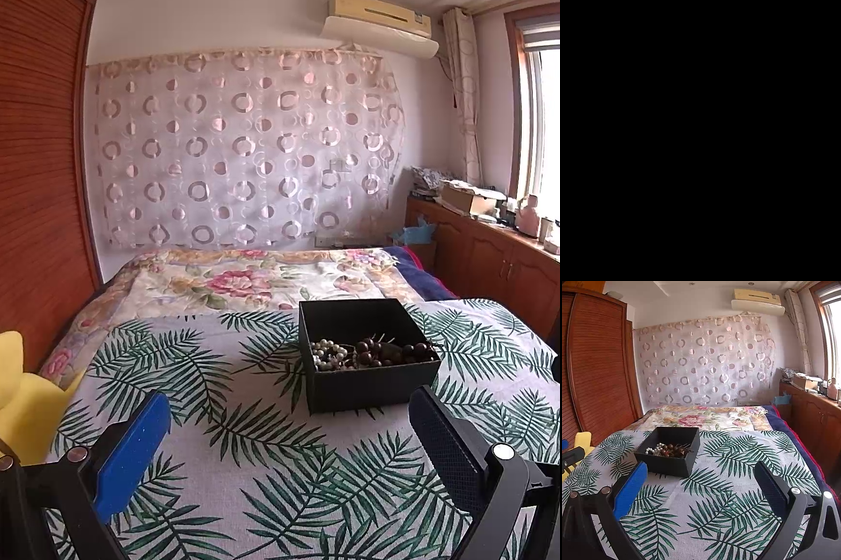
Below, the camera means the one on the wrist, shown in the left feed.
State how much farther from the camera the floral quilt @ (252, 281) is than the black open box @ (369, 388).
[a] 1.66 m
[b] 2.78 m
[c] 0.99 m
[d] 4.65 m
[c]
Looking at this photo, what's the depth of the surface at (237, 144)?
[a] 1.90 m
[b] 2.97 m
[a]
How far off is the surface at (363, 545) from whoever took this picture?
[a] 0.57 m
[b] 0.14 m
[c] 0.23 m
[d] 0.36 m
[b]
